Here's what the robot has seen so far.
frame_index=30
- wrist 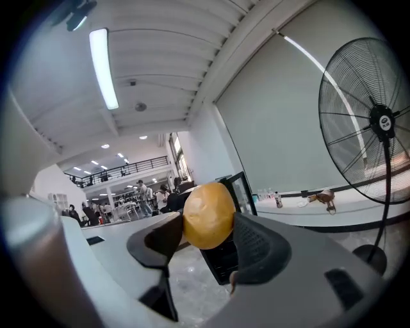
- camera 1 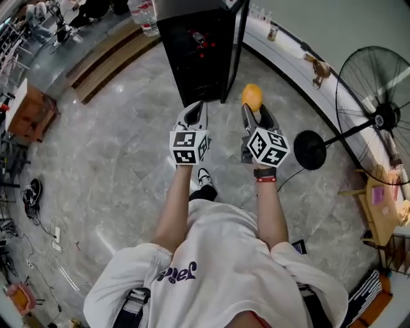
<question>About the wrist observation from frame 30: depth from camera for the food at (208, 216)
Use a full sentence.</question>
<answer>Seen from the camera, the food at (208, 216) lies at a depth of 0.09 metres.</answer>
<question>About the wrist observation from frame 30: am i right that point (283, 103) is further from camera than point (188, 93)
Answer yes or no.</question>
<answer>no</answer>
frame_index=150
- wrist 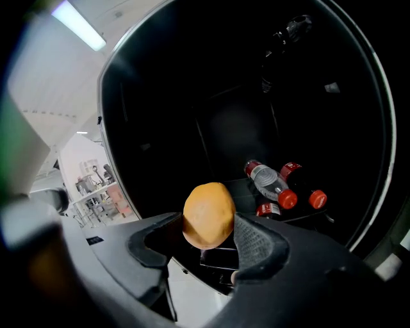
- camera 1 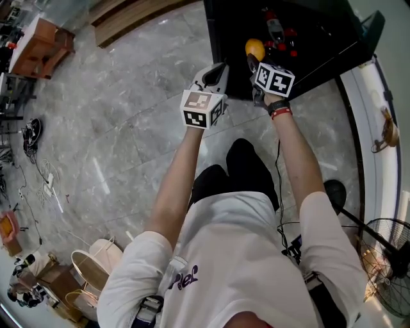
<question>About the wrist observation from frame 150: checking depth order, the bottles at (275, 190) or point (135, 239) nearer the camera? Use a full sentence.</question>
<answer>Looking at the bottles at (275, 190) and point (135, 239), what sits nearer the lens is point (135, 239).</answer>
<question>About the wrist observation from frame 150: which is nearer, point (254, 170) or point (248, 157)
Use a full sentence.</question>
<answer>In the comparison between point (254, 170) and point (248, 157), the closer to the camera is point (254, 170).</answer>
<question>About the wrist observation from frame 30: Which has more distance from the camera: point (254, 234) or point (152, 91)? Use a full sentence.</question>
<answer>Of point (152, 91) and point (254, 234), the more distant from the viewpoint is point (152, 91).</answer>
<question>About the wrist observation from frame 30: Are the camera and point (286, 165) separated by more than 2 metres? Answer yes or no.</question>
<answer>no</answer>
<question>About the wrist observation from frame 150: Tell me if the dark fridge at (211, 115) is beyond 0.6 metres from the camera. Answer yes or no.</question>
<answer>no</answer>
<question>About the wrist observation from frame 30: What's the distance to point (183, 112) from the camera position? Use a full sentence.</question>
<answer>Measured from the camera, point (183, 112) is 2.63 metres away.</answer>
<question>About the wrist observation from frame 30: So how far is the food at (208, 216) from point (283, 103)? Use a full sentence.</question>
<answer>The food at (208, 216) and point (283, 103) sit about 1.60 metres from each other.</answer>
